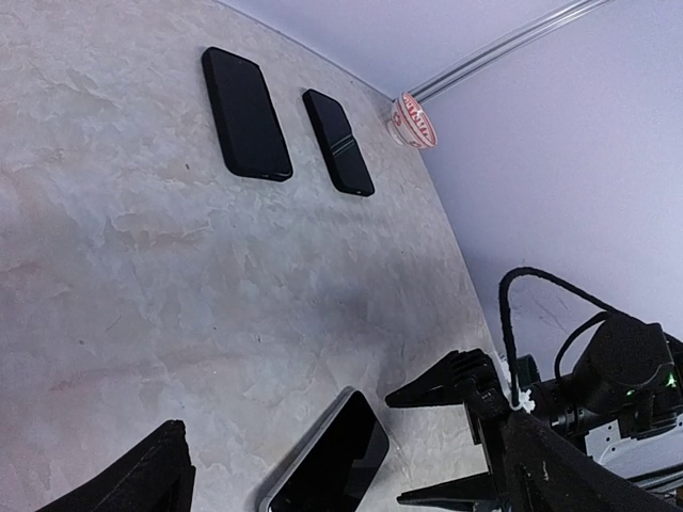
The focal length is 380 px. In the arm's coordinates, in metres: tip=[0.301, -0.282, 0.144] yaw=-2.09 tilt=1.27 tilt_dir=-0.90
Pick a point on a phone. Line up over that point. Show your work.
Phone: pixel (333, 472)
Going straight down, the gripper lands at: (151, 452)
Error right in the picture ≈ 0.143 m
Error up in the picture ≈ 0.004 m
Picture right, in the arm's axes = (cos(yaw), sin(yaw)) = (cos(-2.09), sin(-2.09)) = (-0.496, -0.868)
Picture up, in the arm's axes = (-sin(yaw), cos(yaw)) = (0.868, -0.496)
Move = error right × picture right + error up × picture up = 0.143 × (-0.496, -0.868) + 0.004 × (0.868, -0.496) = (-0.067, -0.126) m
New position = tip + move = (0.301, -0.282) + (-0.067, -0.126) = (0.234, -0.408) m
Distance to move = √((-0.067)² + (-0.126)²) = 0.143 m
Lined up before moving (within 0.02 m)? 0.143 ≥ 0.02, so no
